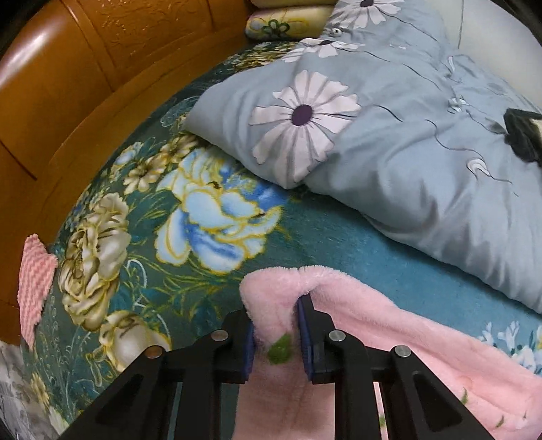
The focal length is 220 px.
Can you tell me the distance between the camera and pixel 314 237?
212 millimetres

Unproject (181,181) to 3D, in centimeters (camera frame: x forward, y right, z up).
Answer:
(28.5, -12.4, 5.5)

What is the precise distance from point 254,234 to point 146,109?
19.19 inches

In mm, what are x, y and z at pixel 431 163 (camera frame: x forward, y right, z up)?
(159, 149, 55)

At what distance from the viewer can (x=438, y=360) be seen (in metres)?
0.099

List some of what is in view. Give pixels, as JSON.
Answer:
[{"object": "pink fleece garment", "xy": [380, 318]}]

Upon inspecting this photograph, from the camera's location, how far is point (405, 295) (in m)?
0.164

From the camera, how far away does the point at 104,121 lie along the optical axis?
37.5 centimetres

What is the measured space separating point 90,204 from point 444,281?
0.552 meters

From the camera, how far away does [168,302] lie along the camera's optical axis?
195 millimetres

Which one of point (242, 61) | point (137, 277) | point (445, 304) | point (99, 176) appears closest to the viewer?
point (445, 304)

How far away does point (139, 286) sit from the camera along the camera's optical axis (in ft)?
0.684

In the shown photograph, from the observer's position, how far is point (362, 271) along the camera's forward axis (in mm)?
184

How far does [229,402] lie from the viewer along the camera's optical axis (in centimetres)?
13.5

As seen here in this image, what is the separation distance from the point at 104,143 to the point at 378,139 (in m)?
0.553

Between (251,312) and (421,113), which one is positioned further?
(421,113)

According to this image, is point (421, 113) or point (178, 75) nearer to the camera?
point (421, 113)

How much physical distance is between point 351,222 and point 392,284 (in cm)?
7.5
